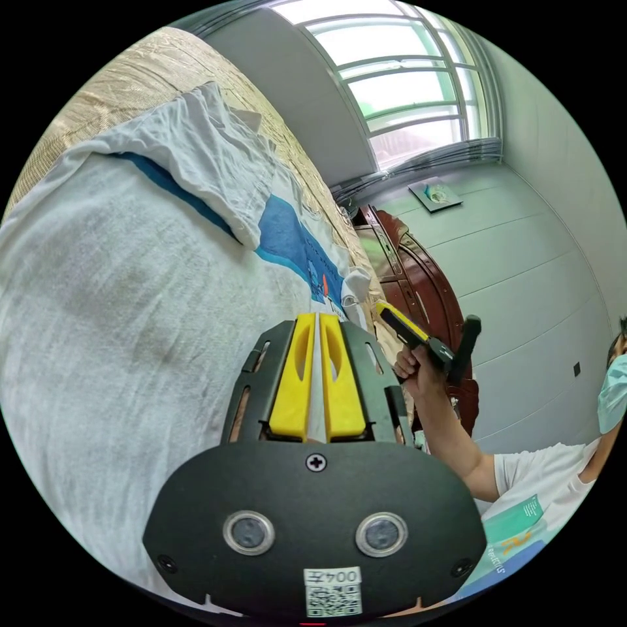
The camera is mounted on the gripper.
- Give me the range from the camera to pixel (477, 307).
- Around 218.7cm.
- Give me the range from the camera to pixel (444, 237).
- Around 270.0cm.
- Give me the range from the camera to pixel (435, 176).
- Around 303.2cm.
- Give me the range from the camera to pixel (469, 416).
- Around 173.7cm.
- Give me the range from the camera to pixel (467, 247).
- Around 243.8cm.
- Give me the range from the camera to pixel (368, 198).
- Around 377.5cm.
